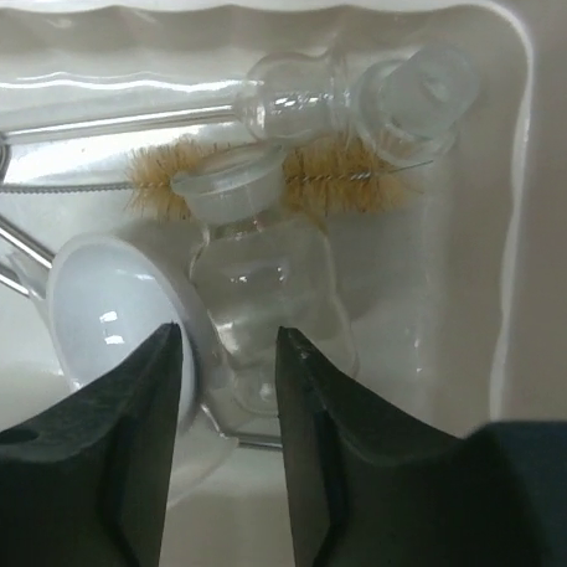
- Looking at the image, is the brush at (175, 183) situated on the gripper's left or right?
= left
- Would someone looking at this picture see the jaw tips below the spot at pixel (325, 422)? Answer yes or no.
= No
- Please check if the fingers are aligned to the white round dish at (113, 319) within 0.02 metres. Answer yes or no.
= No
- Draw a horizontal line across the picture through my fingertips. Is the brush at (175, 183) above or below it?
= Above
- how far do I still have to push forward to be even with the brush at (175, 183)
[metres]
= 0.045
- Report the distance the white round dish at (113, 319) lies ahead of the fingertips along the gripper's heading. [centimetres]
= 0.8
